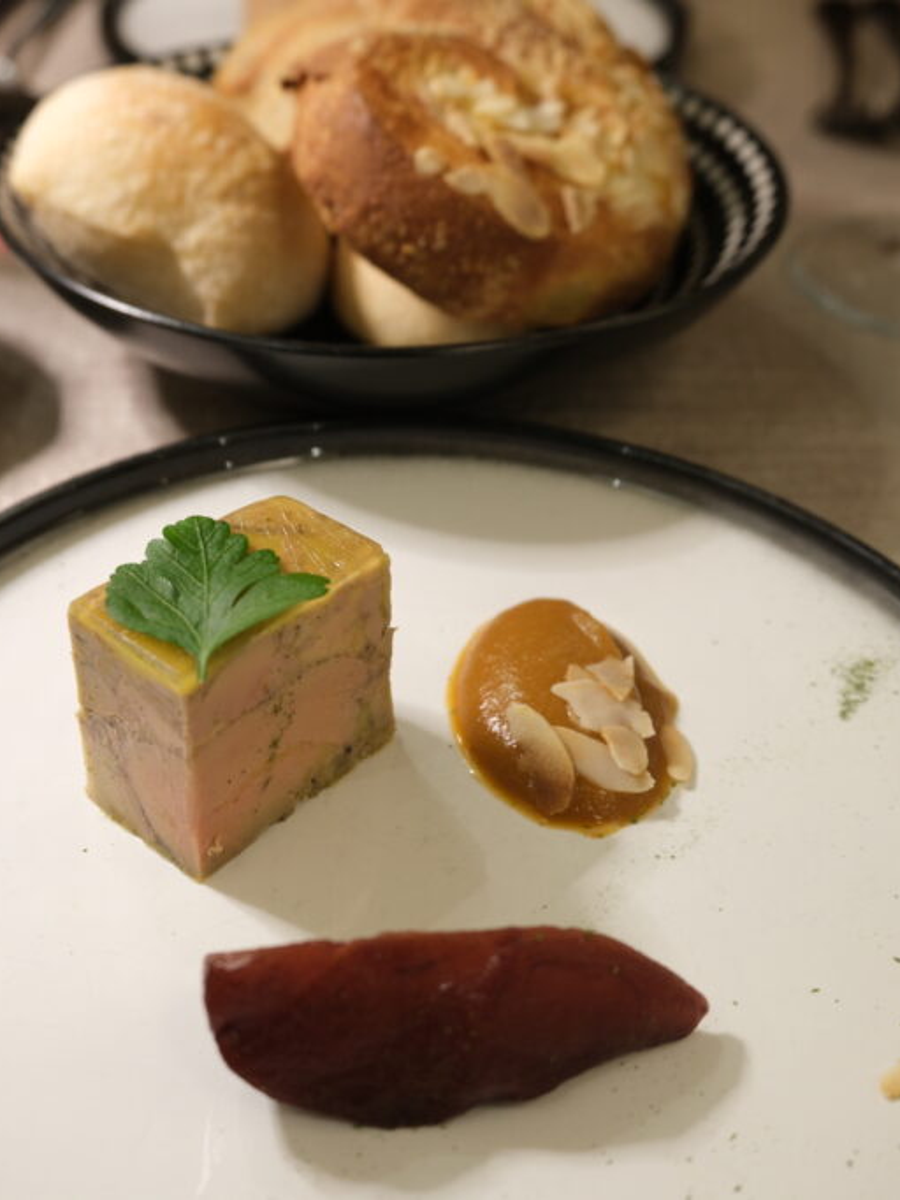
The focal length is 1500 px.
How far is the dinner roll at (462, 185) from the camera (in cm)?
34.6
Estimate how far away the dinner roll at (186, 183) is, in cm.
35.6
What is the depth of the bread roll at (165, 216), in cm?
35.6
